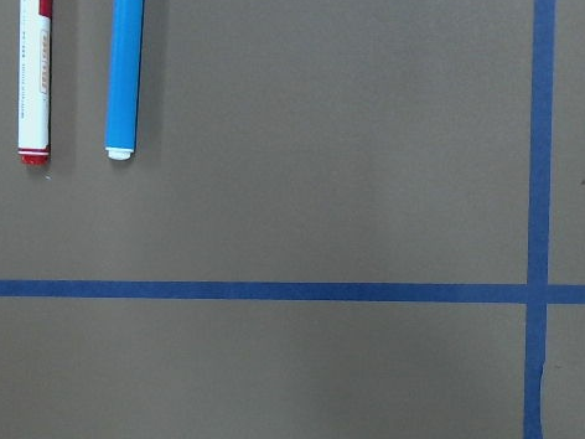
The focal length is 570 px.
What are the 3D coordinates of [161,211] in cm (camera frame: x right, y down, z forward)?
(-7.3, -0.5, 32.0)

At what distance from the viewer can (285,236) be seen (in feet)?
1.022

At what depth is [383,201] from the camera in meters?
0.302

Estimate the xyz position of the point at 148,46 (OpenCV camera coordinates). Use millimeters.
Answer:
(-79, -95, 313)

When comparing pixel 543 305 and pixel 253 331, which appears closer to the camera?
pixel 543 305

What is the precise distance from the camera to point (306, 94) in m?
0.303

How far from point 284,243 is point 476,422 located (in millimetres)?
140

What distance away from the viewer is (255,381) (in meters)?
0.322

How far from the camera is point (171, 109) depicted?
314mm

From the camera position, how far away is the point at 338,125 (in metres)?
0.302

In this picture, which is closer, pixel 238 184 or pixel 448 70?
pixel 448 70

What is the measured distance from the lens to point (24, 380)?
34.2 centimetres

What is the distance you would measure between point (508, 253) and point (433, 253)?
0.038m

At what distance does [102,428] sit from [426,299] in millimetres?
204

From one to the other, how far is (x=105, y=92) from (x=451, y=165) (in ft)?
0.632

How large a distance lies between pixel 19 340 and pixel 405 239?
0.234 m

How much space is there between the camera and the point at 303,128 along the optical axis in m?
0.305

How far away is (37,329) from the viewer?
0.338 meters

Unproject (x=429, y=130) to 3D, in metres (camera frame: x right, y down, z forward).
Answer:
(0.071, -0.046, 0.296)

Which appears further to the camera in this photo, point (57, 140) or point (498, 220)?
point (57, 140)

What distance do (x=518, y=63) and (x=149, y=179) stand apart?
20.4 cm
